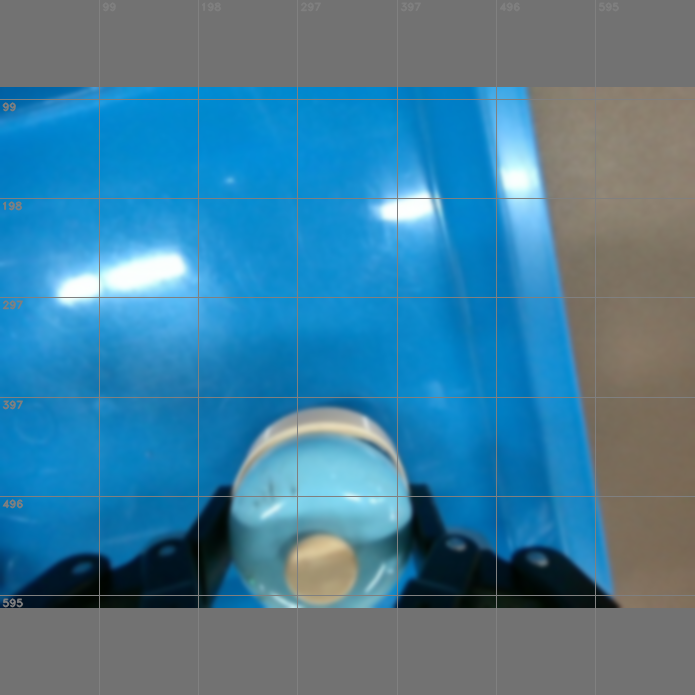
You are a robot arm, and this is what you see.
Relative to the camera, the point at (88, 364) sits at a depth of 16cm.
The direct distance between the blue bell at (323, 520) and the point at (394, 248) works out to 9cm.
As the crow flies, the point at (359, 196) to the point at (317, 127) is 3cm.
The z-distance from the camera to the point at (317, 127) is 15cm.
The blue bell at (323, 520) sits 12cm from the camera.
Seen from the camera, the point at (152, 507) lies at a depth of 17cm.
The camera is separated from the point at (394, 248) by 15cm.
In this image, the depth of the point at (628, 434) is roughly 17cm.
